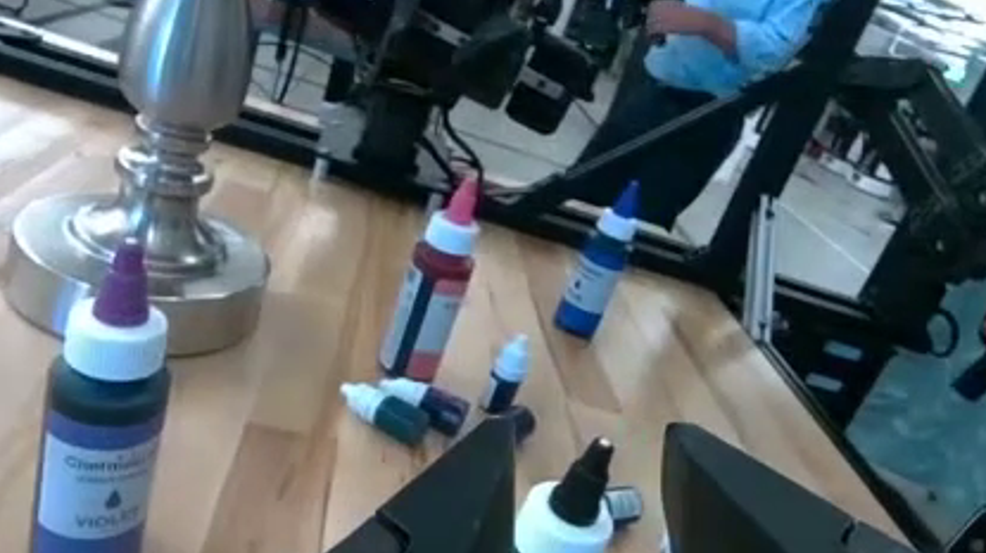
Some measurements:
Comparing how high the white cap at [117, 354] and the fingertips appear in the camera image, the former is higher.
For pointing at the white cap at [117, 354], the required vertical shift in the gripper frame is down.
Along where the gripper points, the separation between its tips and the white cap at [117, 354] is 11.4 cm.
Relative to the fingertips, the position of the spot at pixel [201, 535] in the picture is lower.
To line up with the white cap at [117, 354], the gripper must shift left.
